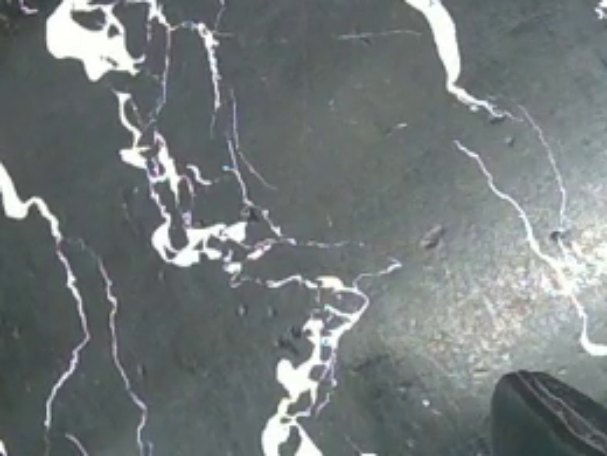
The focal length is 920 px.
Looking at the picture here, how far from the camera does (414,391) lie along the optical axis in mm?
246

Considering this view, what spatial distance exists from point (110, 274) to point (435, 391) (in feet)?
0.352

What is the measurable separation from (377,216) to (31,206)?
0.384 ft

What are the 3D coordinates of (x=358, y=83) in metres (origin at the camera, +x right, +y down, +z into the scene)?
(0.015, -0.040, 0.261)

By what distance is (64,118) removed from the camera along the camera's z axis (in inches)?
11.70

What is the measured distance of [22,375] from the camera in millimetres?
293

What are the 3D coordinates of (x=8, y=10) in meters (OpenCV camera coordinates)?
(-0.099, -0.073, 0.310)

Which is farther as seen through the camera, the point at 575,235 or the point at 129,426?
the point at 129,426

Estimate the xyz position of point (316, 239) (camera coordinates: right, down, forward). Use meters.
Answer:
(0.003, 0.004, 0.261)

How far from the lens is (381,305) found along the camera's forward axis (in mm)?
252

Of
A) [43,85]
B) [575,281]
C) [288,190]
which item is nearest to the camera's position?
[575,281]

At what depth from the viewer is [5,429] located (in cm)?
29.2

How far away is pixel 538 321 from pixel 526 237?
0.86 inches

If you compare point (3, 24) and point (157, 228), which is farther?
point (3, 24)

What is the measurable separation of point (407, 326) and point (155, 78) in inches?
4.34

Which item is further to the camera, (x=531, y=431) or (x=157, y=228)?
(x=157, y=228)

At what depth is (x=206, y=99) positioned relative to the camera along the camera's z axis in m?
0.279

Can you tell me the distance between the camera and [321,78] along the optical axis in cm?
26.6

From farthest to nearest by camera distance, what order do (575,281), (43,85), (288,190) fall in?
(43,85)
(288,190)
(575,281)

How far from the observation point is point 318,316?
25.8 cm

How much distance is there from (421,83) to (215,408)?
10.9 cm

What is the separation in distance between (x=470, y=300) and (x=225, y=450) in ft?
0.273

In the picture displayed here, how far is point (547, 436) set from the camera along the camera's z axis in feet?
0.400
